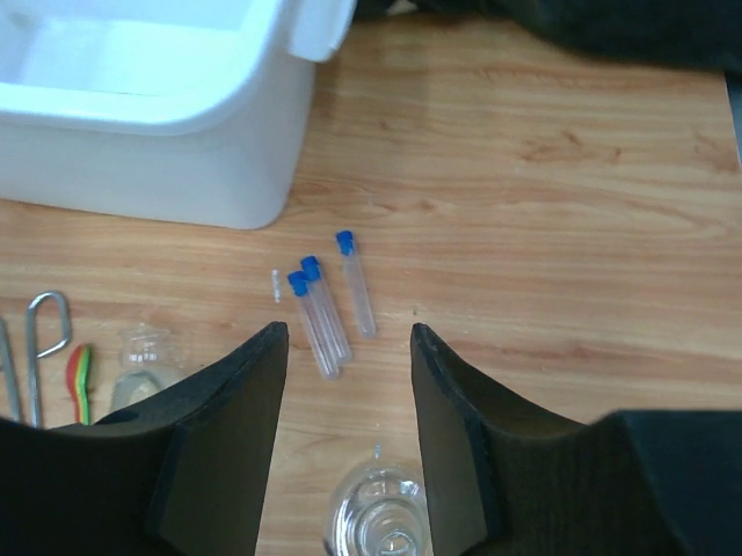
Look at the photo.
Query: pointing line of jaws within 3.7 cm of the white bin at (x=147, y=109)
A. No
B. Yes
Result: A
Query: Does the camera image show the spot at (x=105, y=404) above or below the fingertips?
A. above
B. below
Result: B
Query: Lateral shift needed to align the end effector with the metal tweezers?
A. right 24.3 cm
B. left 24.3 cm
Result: B
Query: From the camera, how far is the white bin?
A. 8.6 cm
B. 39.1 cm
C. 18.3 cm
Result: C
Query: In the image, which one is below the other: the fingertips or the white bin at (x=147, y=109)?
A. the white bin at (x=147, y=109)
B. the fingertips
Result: B
